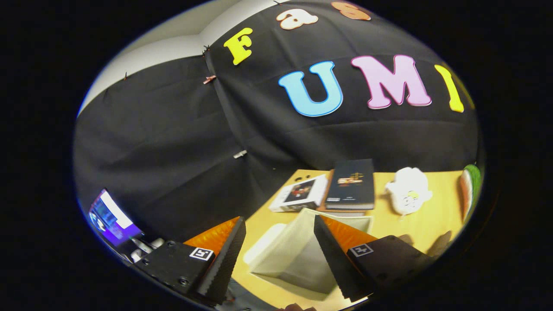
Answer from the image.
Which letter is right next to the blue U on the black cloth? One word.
M

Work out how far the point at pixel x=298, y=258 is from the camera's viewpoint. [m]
0.332 m.

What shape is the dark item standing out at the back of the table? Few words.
rectangular, like a book

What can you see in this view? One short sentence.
A wooden table with books and a white object on it, a black curtain with colorful letters, a lit screen and two gripper fingers.

